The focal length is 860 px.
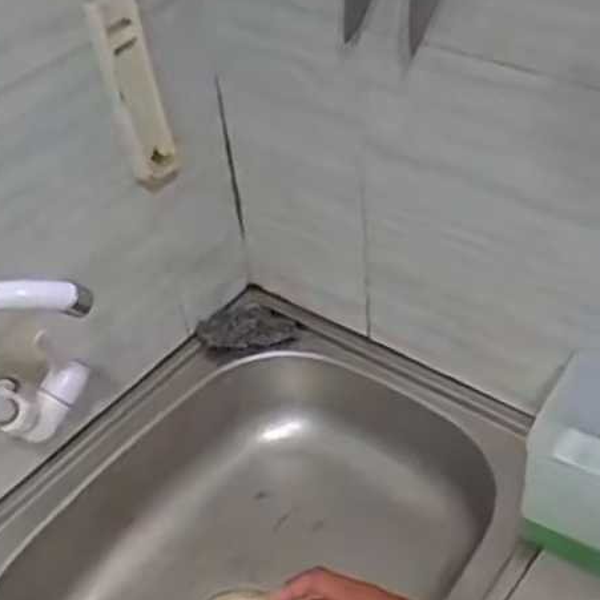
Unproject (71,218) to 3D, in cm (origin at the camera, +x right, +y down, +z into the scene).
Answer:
(-21.6, -7.5, 83.1)

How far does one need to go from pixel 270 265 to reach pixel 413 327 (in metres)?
0.204

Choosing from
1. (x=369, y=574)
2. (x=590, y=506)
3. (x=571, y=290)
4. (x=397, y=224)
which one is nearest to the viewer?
(x=590, y=506)

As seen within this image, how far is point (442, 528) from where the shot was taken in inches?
36.88

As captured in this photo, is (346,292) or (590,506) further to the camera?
(346,292)

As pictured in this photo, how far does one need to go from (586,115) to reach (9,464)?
2.207ft

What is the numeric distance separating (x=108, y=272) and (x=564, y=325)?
46.2 cm

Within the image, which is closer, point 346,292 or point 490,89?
point 490,89

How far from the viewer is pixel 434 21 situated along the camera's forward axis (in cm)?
71.4

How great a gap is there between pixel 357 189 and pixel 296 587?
0.417 m

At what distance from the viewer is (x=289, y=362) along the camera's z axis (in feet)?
3.453

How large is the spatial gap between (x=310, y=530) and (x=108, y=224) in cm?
42.8

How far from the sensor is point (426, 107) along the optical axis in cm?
76.7

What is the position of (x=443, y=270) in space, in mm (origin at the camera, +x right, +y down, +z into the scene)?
(149, -29, 882)

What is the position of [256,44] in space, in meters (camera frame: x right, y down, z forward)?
(-0.042, -0.249, 0.865)

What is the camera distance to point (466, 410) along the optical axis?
3.096 ft

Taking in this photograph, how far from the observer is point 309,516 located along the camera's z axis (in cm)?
101.3

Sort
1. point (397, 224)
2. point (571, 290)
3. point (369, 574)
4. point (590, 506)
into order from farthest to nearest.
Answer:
1. point (369, 574)
2. point (397, 224)
3. point (571, 290)
4. point (590, 506)

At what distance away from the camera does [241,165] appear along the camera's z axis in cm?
97.6

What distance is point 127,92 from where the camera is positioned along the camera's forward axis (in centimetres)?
82.6

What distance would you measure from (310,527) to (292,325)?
0.247m

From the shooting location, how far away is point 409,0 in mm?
701

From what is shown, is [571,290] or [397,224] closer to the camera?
[571,290]
